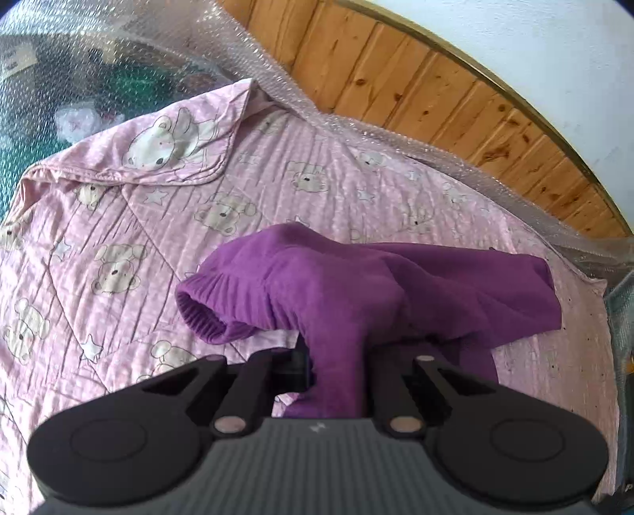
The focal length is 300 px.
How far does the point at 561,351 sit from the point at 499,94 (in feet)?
1.613

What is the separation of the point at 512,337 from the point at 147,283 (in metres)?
0.479

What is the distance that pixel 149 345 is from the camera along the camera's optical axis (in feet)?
0.730

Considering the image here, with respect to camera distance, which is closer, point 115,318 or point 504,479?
point 504,479

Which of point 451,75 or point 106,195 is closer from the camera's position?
point 106,195

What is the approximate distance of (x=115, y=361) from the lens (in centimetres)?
20.2

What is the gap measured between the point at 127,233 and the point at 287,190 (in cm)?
19.7

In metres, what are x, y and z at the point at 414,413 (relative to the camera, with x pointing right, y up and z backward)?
(0.022, -0.035, -0.062)

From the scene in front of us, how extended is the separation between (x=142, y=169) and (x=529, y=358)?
2.018ft

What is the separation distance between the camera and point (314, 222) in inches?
13.85

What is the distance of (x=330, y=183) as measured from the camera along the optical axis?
1.300 feet

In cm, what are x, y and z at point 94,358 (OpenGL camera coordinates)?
(-19.8, -8.1, -19.4)

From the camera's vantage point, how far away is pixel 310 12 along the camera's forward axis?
11.98 inches

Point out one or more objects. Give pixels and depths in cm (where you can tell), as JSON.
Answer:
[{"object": "purple sweater", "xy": [357, 285]}, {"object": "pink bedsheet", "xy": [119, 238], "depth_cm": 25.4}]

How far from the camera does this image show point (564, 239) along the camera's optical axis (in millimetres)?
573

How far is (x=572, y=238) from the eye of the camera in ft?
1.861

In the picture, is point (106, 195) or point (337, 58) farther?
point (337, 58)

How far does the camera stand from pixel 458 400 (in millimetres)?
64
